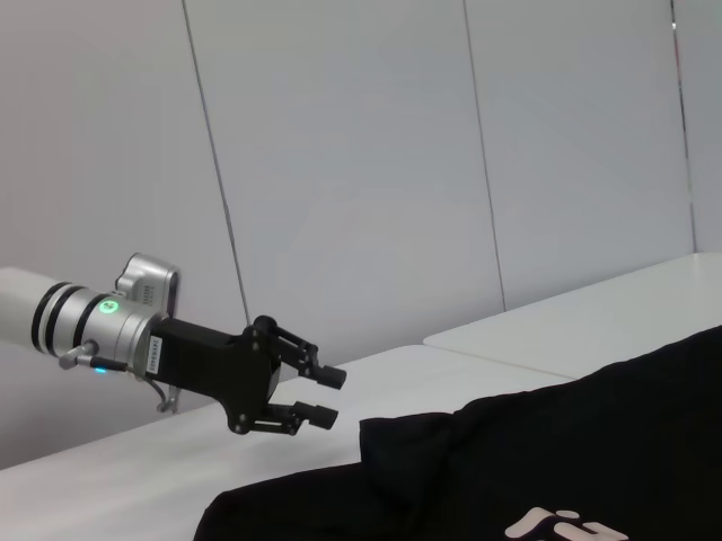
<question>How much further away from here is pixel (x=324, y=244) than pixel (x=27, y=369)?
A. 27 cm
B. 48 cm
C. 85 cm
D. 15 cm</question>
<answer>D. 15 cm</answer>
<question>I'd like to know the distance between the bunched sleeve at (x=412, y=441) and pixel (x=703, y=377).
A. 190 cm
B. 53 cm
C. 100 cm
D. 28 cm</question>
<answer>D. 28 cm</answer>
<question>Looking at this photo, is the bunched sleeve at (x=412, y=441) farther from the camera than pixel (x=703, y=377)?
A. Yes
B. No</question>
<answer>B. No</answer>
